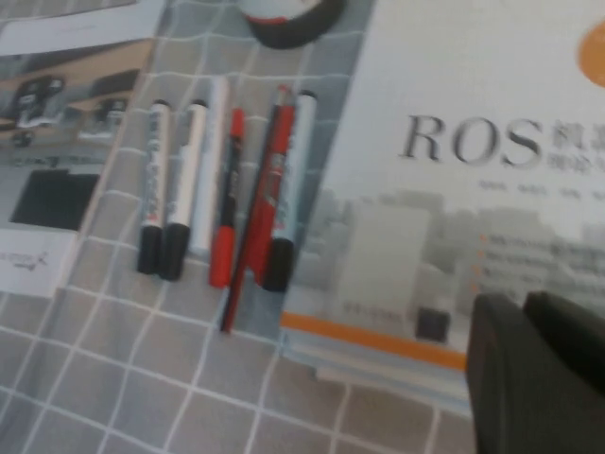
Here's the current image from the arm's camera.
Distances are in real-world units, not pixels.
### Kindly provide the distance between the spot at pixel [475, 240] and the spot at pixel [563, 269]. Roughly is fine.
Roughly 4 centimetres.

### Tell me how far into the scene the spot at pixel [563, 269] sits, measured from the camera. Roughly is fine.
Roughly 26 centimetres.

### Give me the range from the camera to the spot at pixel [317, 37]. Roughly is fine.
Roughly 44 centimetres.

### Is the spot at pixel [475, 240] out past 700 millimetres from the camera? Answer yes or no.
No.

